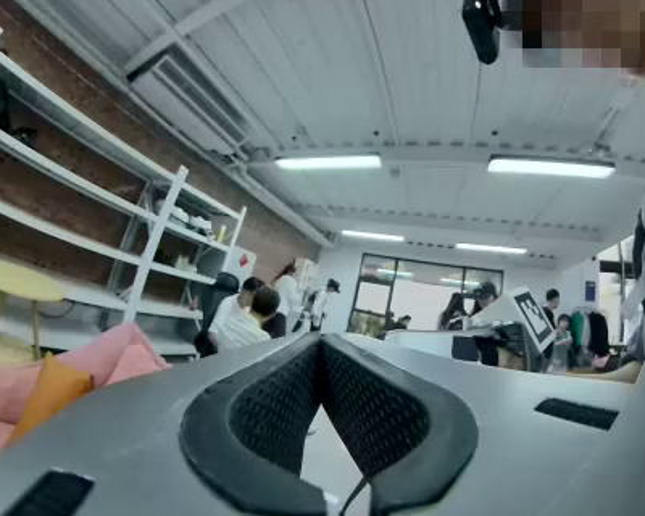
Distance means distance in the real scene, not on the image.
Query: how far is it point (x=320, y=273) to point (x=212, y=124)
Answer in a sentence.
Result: A straight line from point (x=320, y=273) to point (x=212, y=124) would be 492.9 centimetres long.
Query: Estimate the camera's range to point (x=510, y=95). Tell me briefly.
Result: Along the camera's viewing axis, point (x=510, y=95) is 139.3 centimetres out.
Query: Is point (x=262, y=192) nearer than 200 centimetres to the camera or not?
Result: No
